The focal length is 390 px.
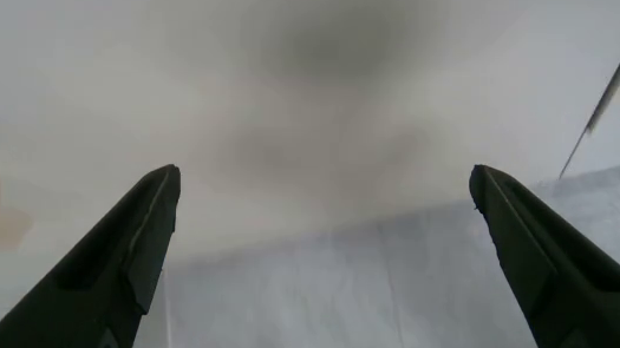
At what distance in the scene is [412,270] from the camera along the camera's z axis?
2.189 ft

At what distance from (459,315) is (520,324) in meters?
0.09

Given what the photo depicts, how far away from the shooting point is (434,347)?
2.039 ft

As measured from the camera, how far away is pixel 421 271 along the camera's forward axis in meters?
0.66

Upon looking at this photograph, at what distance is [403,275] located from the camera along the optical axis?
2.203ft

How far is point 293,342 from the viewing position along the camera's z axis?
726mm

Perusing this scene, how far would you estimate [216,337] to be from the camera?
2.600 feet

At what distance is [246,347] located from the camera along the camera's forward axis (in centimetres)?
75.5

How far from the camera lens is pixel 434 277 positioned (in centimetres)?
64.7

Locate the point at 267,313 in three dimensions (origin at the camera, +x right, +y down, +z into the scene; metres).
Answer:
(-0.086, 0.280, 0.753)

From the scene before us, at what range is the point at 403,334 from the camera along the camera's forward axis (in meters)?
0.65

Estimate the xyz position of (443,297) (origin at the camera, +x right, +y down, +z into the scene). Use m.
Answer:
(0.220, 0.207, 0.633)

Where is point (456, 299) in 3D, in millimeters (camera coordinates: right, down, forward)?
(238, 205, 622)
